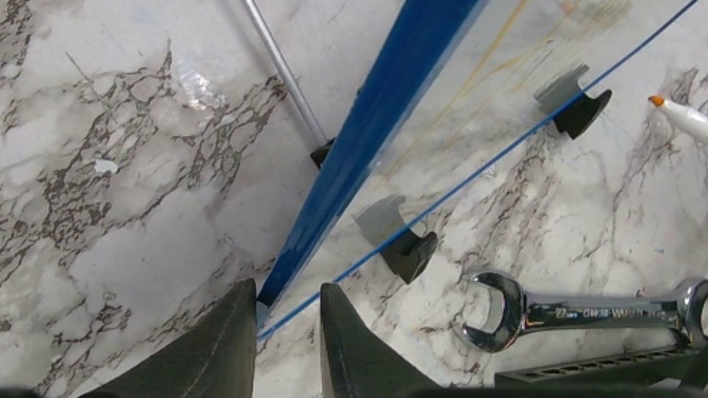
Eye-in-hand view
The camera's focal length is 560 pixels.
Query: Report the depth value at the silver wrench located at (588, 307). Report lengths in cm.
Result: 31.6 cm
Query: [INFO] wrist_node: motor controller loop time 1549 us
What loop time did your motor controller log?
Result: 1549 us
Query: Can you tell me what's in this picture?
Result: Dark gripper fingers are at the corner of a clear, blue-edged item on a marble-patterned surface, with a silver wrench, an orange-tipped marker, a thin metal rod and some small black pieces nearby.
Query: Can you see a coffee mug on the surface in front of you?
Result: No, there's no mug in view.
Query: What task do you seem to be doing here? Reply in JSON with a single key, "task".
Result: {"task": "gripping or handling the corner of a clear item with blue edges"}
